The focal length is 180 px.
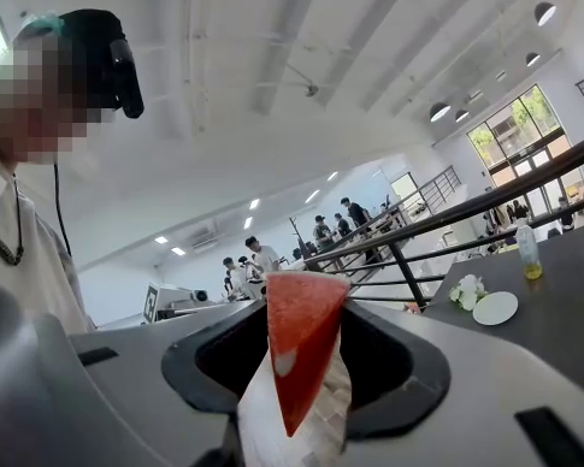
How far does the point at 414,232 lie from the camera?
1012 millimetres

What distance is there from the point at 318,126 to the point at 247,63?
1.800m

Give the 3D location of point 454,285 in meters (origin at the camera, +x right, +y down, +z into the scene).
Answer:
(0.707, 0.251, 0.622)

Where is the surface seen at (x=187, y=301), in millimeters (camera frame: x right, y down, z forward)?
(-160, 106, 255)

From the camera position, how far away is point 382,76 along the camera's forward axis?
9.542 ft

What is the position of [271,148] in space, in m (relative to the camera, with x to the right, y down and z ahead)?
(-0.345, -1.361, 2.733)

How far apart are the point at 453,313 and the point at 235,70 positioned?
10.385ft

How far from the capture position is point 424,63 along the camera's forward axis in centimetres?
246.1

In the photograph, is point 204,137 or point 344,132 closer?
point 204,137

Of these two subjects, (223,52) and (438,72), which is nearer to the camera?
(223,52)

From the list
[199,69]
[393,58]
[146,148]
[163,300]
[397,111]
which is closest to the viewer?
[163,300]

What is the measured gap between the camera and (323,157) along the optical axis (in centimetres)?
306.3

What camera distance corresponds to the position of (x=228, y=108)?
8.011ft

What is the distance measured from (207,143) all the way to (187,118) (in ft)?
1.568

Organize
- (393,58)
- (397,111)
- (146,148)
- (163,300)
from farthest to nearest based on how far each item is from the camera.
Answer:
(397,111)
(393,58)
(146,148)
(163,300)

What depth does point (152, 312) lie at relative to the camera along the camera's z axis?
228mm

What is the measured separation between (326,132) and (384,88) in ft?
6.408

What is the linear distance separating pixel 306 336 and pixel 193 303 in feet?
0.807

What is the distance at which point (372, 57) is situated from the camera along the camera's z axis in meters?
2.334

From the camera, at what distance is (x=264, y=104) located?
2644 millimetres

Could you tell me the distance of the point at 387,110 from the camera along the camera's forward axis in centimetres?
401.5

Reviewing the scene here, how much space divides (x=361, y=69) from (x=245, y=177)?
3.172m
